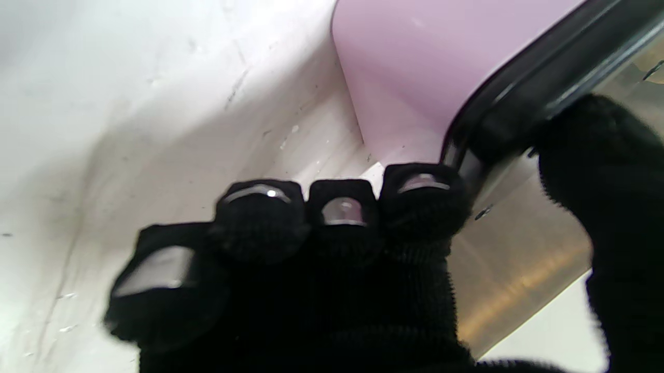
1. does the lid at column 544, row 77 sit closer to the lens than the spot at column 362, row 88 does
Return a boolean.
true
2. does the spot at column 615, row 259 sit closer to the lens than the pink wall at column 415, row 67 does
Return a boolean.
true
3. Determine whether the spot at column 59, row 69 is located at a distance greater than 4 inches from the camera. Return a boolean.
false
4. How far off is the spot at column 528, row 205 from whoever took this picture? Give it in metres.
around 0.414 metres
